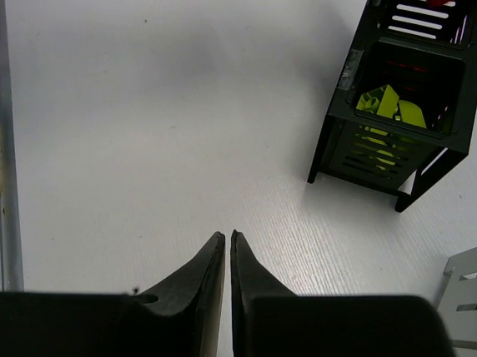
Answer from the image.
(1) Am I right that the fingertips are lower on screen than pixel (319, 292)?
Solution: No.
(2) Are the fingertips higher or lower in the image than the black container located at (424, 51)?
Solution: In the image, the fingertips appear lower than the black container located at (424, 51).
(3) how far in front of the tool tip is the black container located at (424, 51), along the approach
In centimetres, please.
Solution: The forward distance from the fingertips along the tool axis to the black container is 18.9cm.
